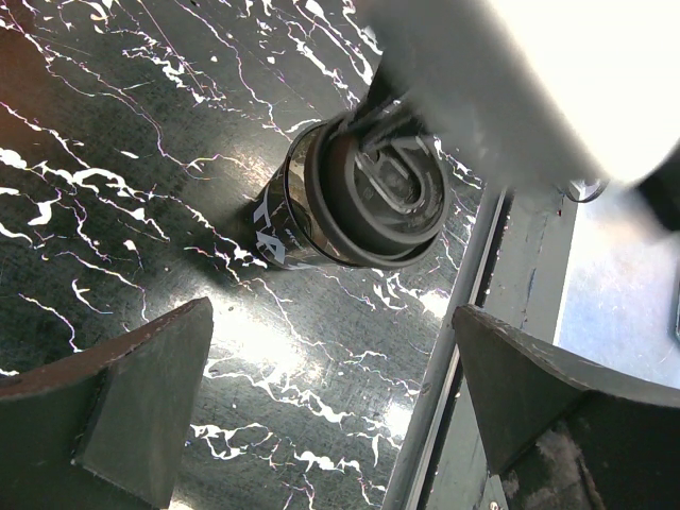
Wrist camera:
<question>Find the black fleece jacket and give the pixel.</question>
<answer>The camera can't see the black fleece jacket from here.</answer>
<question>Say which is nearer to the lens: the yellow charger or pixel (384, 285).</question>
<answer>I can't see the yellow charger here.</answer>
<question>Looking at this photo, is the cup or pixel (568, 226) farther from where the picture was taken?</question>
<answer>The farther one is pixel (568, 226).</answer>
